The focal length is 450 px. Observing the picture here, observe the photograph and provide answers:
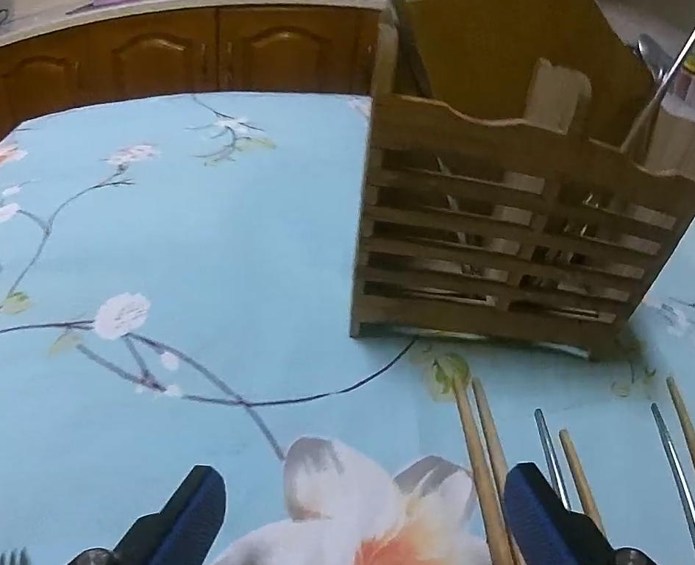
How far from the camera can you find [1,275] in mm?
223

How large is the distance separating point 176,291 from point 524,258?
16.8 centimetres

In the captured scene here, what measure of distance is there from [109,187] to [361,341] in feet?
0.735

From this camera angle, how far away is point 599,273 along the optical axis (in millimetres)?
183

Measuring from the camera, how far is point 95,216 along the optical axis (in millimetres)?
270

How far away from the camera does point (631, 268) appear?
0.179 metres

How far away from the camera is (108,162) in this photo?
0.327m

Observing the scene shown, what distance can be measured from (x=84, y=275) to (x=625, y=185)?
0.269 meters

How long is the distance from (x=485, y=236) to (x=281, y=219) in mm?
141

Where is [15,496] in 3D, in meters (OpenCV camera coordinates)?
(-0.135, 0.079, 0.131)

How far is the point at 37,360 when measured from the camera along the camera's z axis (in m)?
0.181

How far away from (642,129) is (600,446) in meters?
0.154

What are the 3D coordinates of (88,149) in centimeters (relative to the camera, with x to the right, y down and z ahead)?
(-22.8, -12.6, 34.6)

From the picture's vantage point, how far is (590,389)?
0.202 metres

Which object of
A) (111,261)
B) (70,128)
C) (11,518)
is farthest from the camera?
(70,128)

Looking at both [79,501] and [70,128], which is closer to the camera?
[79,501]

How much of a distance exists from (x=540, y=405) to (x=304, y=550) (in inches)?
4.91

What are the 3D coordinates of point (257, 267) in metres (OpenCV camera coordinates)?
(-0.049, -0.009, 0.243)

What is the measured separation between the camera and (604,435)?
18.2 centimetres

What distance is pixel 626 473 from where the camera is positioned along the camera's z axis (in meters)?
0.167

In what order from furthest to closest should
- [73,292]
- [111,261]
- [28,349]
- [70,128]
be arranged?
[70,128]
[111,261]
[73,292]
[28,349]

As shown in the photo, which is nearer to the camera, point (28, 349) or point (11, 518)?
point (11, 518)

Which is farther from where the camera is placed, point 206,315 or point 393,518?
point 206,315
